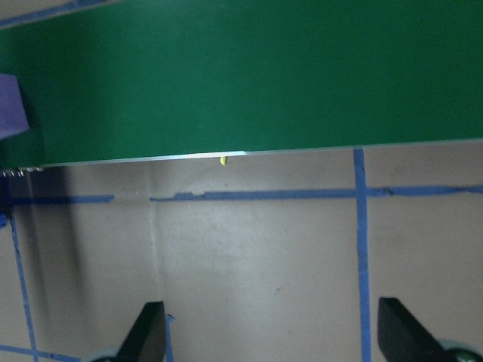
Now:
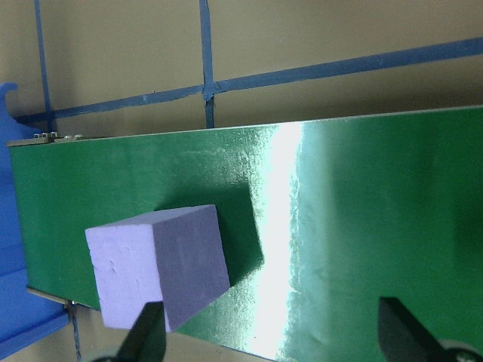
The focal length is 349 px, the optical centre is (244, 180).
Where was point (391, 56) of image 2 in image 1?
out of view
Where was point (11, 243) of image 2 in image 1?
out of view
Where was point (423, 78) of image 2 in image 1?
out of view
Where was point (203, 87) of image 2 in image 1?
out of view
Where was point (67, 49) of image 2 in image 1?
out of view
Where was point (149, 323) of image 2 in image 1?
on the gripper
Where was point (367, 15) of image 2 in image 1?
out of view
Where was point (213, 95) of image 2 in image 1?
out of view
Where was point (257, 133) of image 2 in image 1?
out of view
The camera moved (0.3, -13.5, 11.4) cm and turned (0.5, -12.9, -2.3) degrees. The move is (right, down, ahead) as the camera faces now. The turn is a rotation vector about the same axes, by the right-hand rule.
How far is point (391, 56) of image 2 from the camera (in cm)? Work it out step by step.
Match in image 1: out of view, so can't triangulate
Depth ≈ 22.9 cm
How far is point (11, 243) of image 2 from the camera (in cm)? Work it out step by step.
Match in image 1: out of view, so can't triangulate
Depth ≈ 38.3 cm
